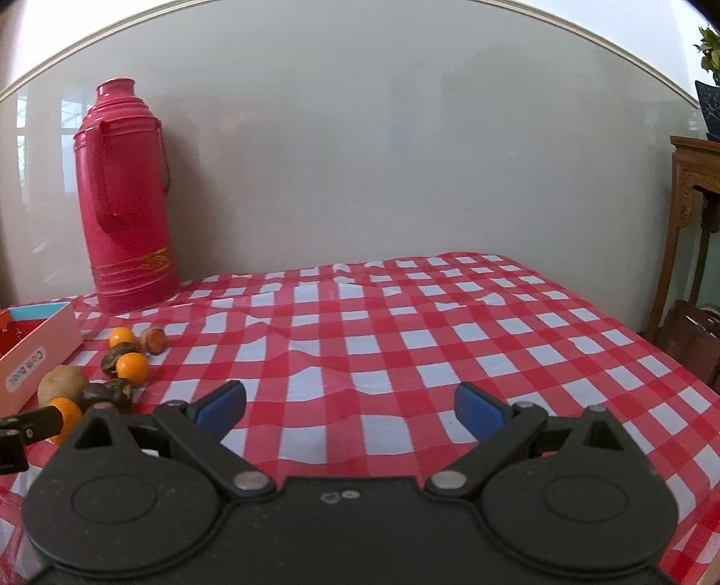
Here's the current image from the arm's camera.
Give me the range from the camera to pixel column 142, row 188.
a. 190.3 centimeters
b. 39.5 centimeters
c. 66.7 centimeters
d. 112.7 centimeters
b
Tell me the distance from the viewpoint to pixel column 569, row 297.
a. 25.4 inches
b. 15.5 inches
b
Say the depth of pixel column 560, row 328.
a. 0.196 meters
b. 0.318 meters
b
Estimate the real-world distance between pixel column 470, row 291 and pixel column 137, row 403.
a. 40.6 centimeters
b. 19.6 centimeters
a
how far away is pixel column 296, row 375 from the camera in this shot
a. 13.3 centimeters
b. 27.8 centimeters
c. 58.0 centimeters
b
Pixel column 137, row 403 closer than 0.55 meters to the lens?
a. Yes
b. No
a
